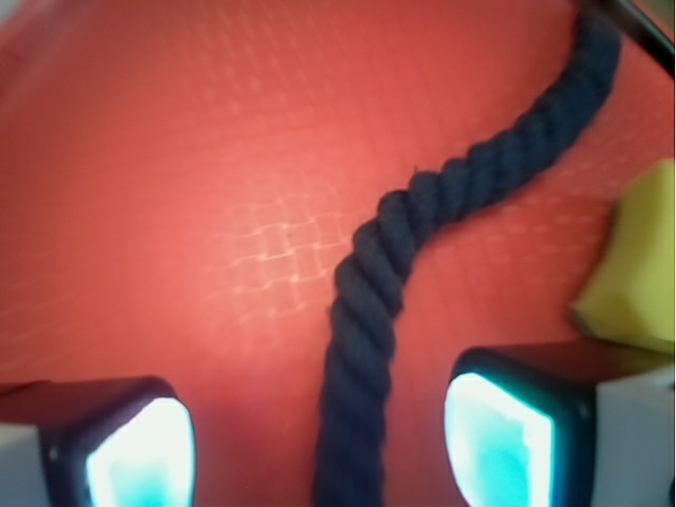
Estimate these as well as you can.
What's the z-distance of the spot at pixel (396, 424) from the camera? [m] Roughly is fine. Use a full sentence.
The image puts the spot at pixel (396, 424) at a depth of 0.10m.
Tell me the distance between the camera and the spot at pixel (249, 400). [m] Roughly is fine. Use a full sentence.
The spot at pixel (249, 400) appears at a camera distance of 0.11m.
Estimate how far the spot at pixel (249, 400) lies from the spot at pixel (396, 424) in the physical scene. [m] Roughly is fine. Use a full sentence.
The distance separating the spot at pixel (396, 424) and the spot at pixel (249, 400) is roughly 0.05m.
